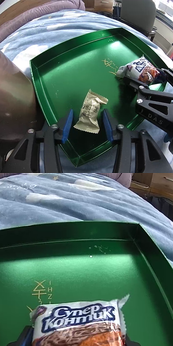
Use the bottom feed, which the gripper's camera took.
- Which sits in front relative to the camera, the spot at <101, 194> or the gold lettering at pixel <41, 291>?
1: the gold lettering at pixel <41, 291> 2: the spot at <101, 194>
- 1
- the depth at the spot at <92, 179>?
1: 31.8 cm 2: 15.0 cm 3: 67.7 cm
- 3
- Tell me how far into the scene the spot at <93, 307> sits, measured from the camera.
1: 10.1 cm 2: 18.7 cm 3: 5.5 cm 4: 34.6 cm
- 1
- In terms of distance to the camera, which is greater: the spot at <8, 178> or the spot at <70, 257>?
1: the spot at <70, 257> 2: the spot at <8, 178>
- 2
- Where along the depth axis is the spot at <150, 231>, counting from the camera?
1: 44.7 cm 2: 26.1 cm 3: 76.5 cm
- 2
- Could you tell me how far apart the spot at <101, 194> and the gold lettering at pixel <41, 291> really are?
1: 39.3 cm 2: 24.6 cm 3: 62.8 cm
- 1
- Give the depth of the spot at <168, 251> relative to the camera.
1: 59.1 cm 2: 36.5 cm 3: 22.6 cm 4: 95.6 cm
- 3
